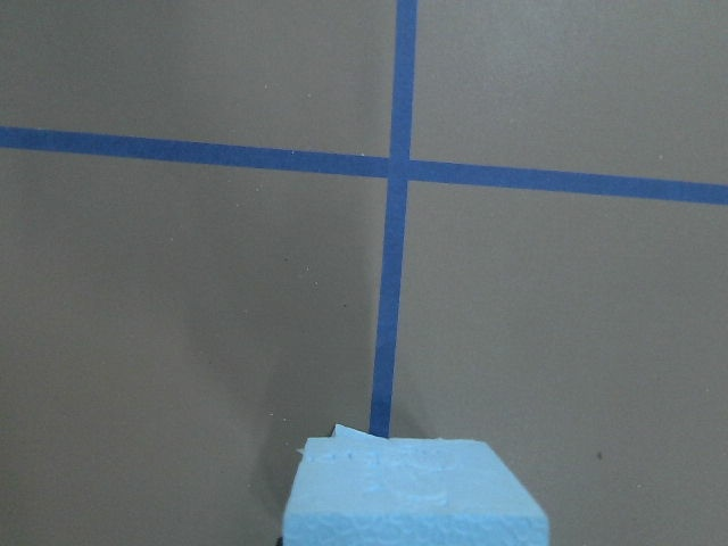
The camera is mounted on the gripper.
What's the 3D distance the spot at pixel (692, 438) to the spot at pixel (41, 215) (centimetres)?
Best guess: 33.9 cm.
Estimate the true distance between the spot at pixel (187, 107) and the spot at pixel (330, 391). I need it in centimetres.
Best guess: 15.3 cm.
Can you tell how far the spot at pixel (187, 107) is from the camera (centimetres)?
About 25.1 cm from the camera.
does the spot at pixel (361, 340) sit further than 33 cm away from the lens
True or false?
false
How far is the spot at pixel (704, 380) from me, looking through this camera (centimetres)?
It's 26.7 cm away.
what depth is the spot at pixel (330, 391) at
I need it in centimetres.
I'd say 25.9 cm.
